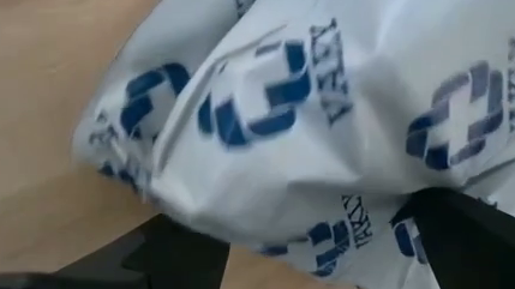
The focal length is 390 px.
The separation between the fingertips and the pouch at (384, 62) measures 2 inches.
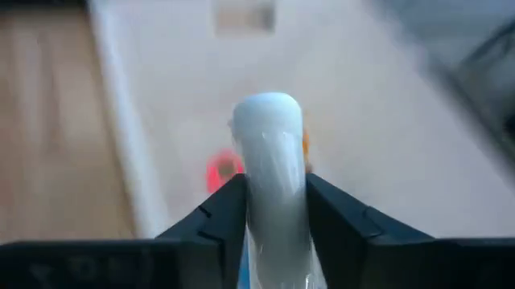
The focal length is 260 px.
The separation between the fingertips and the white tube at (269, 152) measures 1 inch.
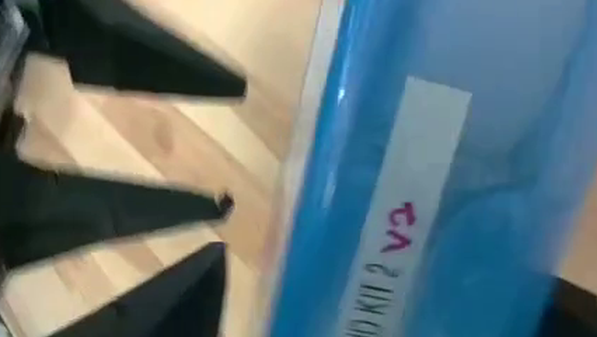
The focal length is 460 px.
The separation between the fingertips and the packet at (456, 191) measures 2 inches.
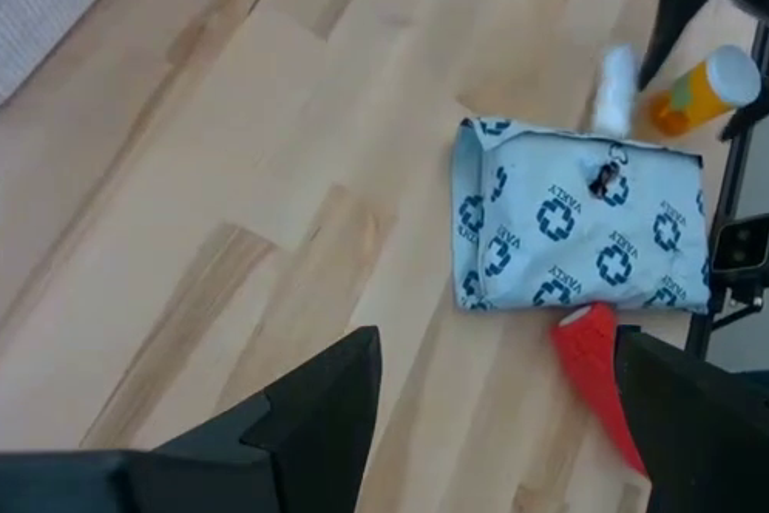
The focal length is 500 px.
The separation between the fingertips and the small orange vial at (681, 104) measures 15 inches.
